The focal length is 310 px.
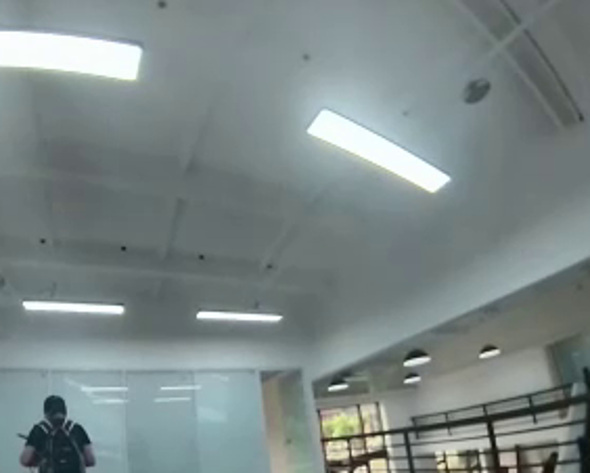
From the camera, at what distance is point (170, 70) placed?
2.209 m

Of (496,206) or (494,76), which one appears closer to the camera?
(494,76)

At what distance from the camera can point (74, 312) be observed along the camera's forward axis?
384.3 centimetres

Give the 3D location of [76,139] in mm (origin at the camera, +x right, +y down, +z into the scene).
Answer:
(-1749, -884, 2451)

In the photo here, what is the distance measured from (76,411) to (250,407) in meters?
2.396

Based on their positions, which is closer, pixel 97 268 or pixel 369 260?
pixel 97 268

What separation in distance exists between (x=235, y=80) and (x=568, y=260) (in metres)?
2.941

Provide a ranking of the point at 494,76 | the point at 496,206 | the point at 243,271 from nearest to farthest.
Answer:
the point at 494,76
the point at 496,206
the point at 243,271

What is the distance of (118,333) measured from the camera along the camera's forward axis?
12.991 feet

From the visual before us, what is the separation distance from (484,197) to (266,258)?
271.2cm

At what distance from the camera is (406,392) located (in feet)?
16.542

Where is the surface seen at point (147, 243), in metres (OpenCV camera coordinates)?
(-1.730, 0.023, 3.691)

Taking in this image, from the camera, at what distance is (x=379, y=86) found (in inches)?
98.20

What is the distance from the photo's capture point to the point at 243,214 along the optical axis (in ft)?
11.774

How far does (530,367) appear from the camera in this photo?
4207 millimetres

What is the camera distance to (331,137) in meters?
1.847

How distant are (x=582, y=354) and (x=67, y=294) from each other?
8.400m

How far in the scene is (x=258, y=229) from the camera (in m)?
3.809

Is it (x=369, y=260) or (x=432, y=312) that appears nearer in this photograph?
(x=432, y=312)

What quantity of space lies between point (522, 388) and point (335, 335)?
11.080 ft

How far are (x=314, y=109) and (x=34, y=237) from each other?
3.203 meters

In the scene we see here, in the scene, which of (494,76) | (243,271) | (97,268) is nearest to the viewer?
(494,76)

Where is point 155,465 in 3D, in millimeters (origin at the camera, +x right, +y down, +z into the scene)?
(-1885, 2778, 3180)
